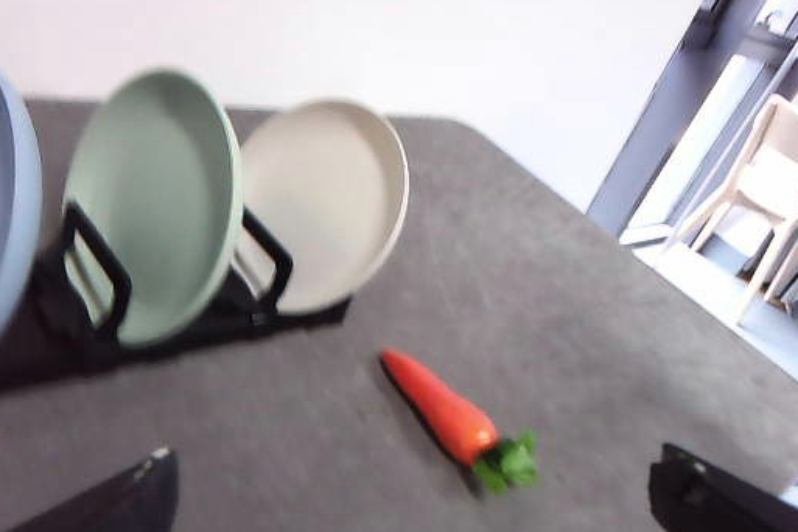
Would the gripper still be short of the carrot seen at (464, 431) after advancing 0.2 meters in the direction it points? Yep
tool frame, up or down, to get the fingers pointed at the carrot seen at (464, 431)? The gripper should go down.
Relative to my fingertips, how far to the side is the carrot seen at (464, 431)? My estimate is 0.036 meters right.
